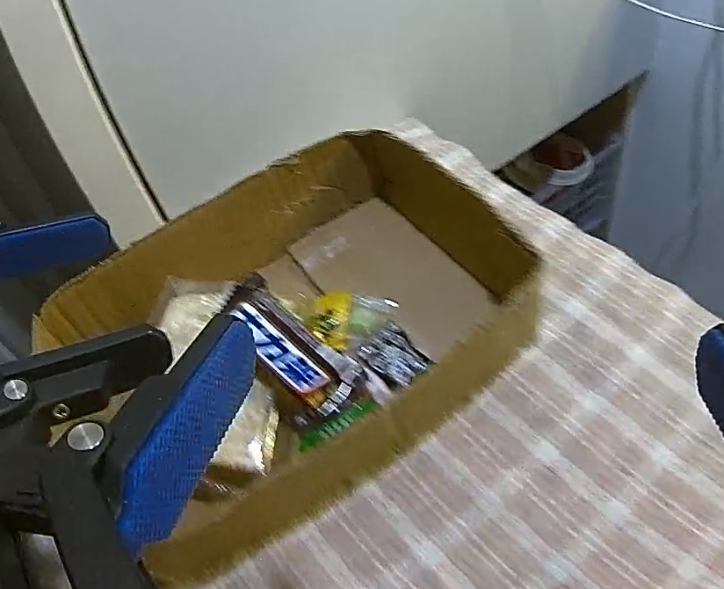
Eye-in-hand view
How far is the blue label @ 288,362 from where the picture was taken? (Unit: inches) 10.3 inches
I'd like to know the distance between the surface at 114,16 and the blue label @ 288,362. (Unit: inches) 8.9 inches
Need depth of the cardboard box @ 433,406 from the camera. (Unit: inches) 10.2 inches
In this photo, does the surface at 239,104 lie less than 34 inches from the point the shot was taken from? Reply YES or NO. YES
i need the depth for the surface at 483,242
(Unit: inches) 11.7 inches
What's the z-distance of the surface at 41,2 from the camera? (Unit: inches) 9.3 inches
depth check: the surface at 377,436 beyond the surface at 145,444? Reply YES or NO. YES
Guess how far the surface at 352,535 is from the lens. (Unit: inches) 10.0 inches
